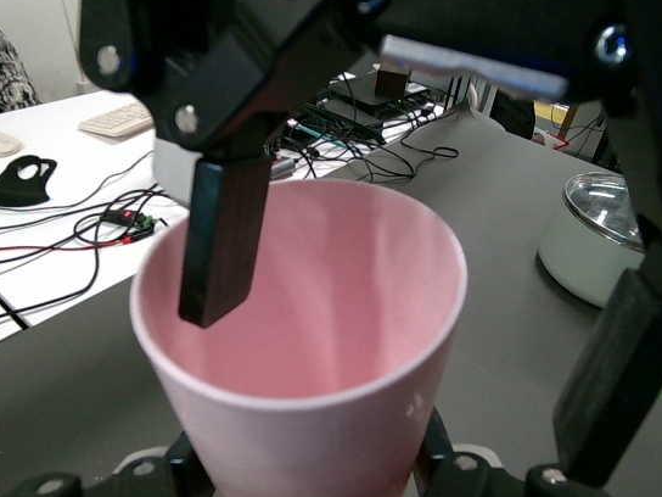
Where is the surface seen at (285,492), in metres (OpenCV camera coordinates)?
(-0.009, 0.048, 0.091)

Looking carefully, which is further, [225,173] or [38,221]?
[38,221]

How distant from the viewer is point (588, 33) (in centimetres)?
7.5

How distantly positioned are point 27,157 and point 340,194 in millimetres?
1059

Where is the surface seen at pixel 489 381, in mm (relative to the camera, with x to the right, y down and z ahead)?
(212, 177, 614)

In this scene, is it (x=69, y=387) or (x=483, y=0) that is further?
(x=69, y=387)

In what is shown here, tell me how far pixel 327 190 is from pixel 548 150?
49.10 inches

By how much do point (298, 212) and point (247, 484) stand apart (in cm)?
6.5

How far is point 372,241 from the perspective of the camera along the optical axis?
0.402 ft

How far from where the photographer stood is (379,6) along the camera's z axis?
0.08 metres

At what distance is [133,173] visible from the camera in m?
0.97

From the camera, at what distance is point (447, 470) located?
0.11 meters

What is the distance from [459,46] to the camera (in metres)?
0.08

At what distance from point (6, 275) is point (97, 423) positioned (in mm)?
324

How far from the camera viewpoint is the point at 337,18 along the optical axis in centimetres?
8.4

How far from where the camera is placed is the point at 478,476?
0.10m

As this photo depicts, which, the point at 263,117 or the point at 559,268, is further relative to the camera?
the point at 559,268

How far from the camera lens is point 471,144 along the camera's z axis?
46.81 inches

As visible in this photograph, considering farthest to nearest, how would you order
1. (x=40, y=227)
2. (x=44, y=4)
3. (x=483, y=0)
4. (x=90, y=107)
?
(x=44, y=4) > (x=90, y=107) > (x=40, y=227) > (x=483, y=0)

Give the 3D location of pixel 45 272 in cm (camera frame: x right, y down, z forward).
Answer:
(-43.2, 3.6, 72.7)

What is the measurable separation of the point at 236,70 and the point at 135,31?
2.2 cm

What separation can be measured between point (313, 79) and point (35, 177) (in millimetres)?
1002

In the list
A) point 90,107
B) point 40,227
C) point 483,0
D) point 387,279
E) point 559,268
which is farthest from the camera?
point 90,107
